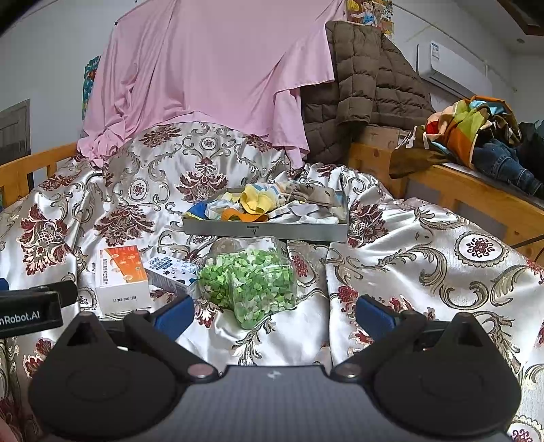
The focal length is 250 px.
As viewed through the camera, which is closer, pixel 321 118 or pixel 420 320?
pixel 420 320

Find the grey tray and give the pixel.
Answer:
(265,231)

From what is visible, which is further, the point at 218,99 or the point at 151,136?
the point at 218,99

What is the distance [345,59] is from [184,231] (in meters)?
0.81

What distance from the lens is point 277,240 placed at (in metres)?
0.42

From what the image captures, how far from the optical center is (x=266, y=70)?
1.05 metres

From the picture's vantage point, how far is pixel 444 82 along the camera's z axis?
1192 millimetres

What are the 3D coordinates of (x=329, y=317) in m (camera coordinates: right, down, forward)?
(0.063, 0.094, 0.278)

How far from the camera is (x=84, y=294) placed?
0.29m

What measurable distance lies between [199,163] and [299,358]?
2.201 feet

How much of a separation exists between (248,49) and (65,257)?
3.943ft

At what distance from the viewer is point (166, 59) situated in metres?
0.94

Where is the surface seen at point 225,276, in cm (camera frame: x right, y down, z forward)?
(-6.7, 5.4, 33.6)

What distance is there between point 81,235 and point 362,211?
0.61m

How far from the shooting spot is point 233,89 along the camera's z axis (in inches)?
41.78

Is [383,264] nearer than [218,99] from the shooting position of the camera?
Yes

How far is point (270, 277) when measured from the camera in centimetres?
32.8

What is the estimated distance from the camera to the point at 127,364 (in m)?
0.05
